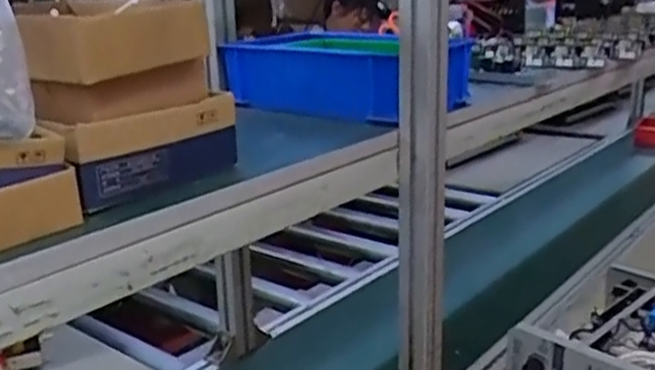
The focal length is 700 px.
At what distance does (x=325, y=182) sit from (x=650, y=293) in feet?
1.776

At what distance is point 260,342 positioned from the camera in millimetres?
1142

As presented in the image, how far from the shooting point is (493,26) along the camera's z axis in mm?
2513

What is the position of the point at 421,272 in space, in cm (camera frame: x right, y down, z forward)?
(11.1, 10.3, 82.2)

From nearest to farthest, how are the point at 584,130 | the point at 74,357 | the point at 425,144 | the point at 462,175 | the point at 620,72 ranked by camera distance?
the point at 425,144 < the point at 74,357 < the point at 620,72 < the point at 462,175 < the point at 584,130

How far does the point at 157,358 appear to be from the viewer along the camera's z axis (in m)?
1.142

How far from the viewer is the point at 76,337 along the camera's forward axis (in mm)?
1135

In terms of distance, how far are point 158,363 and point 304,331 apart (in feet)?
0.800

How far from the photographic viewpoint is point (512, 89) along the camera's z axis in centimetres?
108.6

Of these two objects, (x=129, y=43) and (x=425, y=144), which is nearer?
(x=129, y=43)

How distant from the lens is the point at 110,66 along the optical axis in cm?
53.5

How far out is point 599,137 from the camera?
2710mm

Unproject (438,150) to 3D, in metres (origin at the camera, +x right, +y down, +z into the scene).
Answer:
(0.127, -0.040, 0.802)

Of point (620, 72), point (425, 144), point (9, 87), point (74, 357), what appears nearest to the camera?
point (9, 87)

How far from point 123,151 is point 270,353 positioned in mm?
641

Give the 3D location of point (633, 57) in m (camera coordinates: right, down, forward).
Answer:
(0.642, -0.267, 1.460)

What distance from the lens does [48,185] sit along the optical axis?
520 millimetres

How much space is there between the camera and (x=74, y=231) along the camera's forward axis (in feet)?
1.691

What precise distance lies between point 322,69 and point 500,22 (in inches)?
69.69

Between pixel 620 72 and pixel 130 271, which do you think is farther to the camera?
pixel 620 72

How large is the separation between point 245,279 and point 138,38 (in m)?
0.591

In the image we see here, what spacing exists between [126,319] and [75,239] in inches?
38.48

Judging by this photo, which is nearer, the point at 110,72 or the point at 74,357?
the point at 110,72
